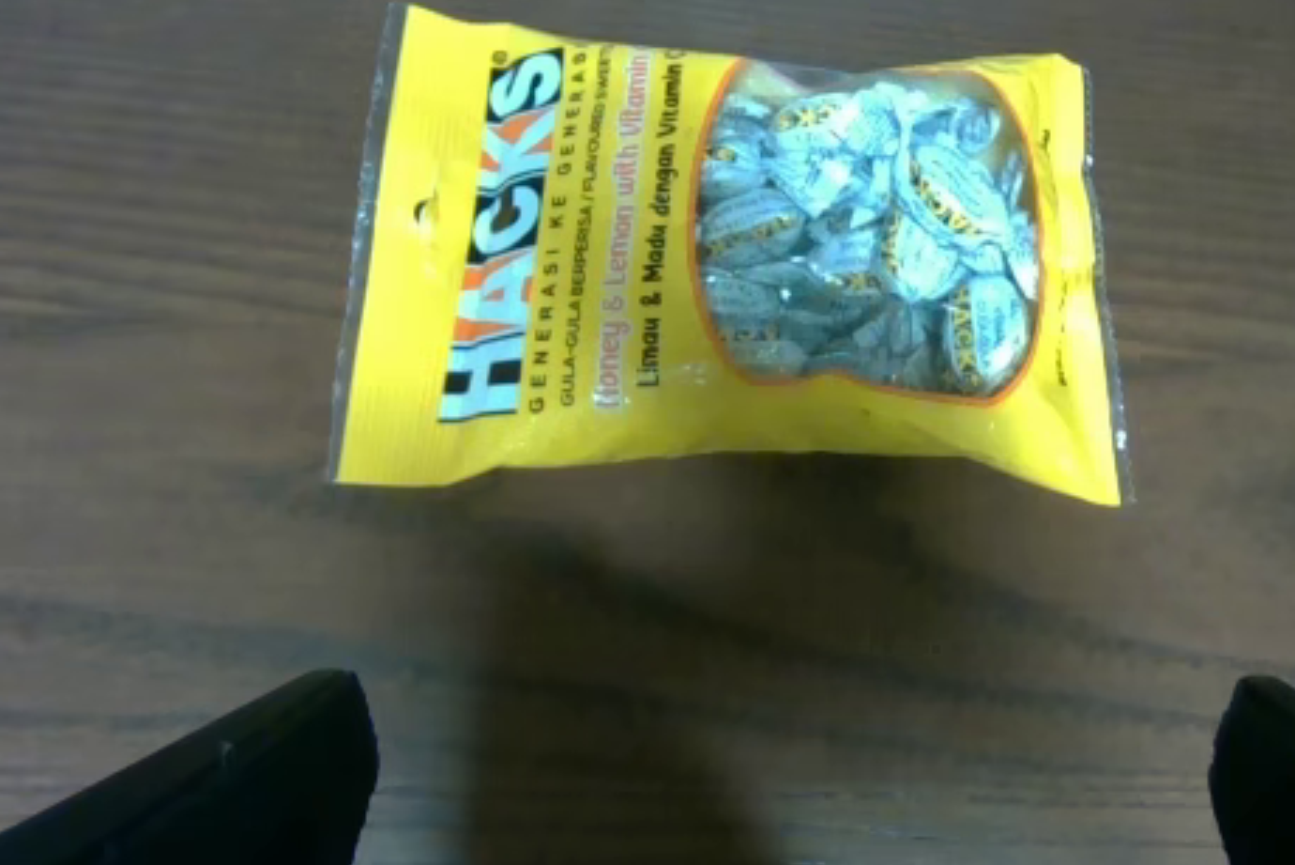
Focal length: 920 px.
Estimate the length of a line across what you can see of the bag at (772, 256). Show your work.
Real span ~ 16.7 cm
Edges: (356, 245), (1102, 265)
Span in pixels = sqrt((1102 - 356)**2 + (265 - 245)**2) = 746 px
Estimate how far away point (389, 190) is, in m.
0.20
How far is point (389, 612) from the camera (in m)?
0.19
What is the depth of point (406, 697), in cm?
18.4
